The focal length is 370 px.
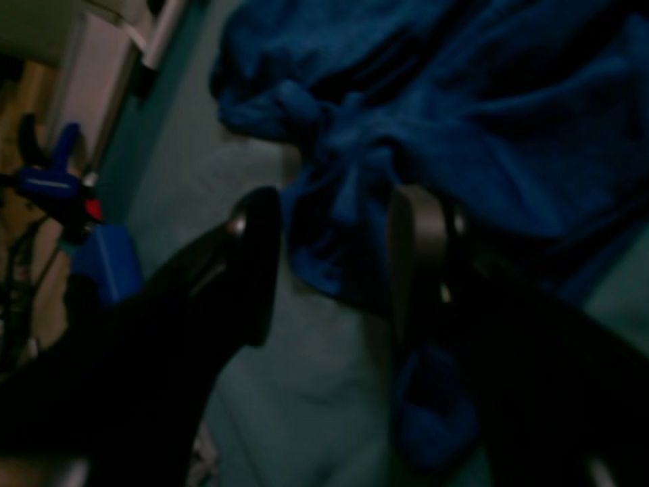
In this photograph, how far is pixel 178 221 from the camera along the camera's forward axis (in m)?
0.38

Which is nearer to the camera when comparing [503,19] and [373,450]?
[503,19]

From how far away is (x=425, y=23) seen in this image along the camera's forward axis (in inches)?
7.55

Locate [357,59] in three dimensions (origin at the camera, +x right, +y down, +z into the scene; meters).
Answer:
(0.020, -0.108, 0.216)

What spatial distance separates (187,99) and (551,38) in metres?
0.32

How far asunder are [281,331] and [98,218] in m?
0.37

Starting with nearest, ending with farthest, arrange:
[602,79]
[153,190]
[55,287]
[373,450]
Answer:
[602,79] → [373,450] → [153,190] → [55,287]

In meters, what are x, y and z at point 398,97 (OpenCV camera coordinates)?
(0.042, -0.082, 0.205)

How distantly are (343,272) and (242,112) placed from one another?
15.7 cm

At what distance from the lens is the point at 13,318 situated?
70.3 centimetres

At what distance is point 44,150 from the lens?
1.670 ft

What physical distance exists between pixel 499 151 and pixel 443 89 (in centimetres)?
4.4

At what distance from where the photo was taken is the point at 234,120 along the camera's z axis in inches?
11.93

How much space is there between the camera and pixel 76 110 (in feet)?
1.61

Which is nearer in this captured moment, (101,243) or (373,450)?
(373,450)

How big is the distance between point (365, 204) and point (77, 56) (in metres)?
0.48

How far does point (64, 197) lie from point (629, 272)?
23.03 inches

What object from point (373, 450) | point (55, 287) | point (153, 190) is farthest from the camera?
point (55, 287)

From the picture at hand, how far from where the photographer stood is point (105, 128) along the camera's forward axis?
489 mm

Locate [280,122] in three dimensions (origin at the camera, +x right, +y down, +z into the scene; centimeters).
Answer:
(-3.0, -8.5, 26.2)

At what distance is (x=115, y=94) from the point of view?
47.0 cm

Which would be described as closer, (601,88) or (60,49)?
(601,88)

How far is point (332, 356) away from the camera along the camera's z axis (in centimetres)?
24.2
